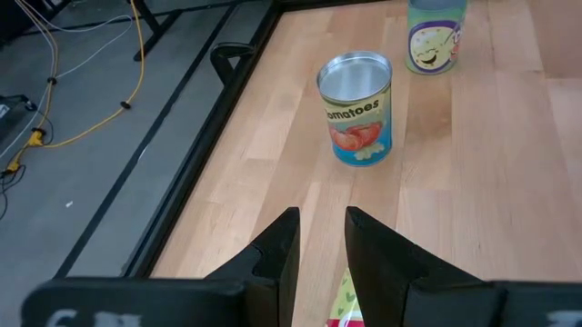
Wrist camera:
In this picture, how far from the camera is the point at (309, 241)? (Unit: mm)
295mm
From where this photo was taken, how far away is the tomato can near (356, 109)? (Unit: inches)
10.1in
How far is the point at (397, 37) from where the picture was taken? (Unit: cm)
43.9cm
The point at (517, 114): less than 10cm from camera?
No
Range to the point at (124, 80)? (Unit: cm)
238.5cm
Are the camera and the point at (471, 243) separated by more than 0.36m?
No
